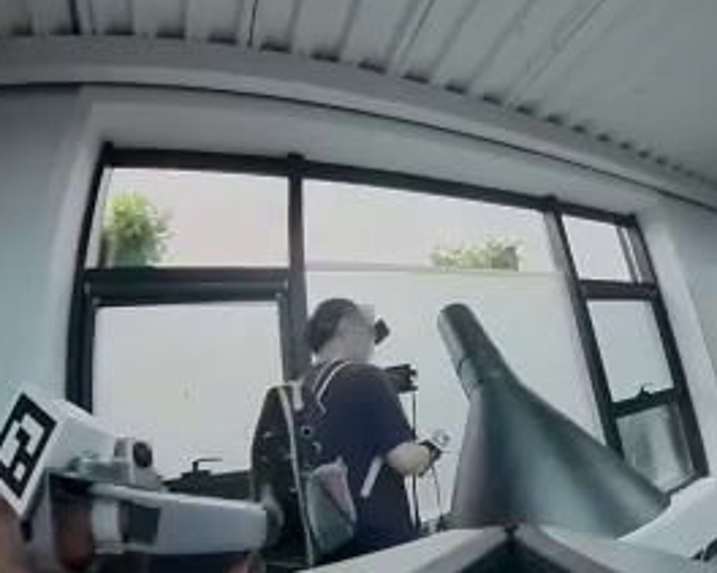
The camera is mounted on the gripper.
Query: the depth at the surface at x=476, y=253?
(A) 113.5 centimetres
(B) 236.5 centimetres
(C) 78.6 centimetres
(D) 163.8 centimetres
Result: B
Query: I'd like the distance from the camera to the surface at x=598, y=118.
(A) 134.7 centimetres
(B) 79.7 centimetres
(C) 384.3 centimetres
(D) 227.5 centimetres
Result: D
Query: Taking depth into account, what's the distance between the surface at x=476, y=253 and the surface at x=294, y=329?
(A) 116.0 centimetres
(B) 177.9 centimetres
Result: A
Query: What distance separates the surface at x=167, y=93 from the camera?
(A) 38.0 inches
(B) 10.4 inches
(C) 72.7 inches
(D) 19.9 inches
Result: C
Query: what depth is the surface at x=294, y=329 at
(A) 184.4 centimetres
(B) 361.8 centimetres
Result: A
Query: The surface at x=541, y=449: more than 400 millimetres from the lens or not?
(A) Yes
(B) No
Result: B
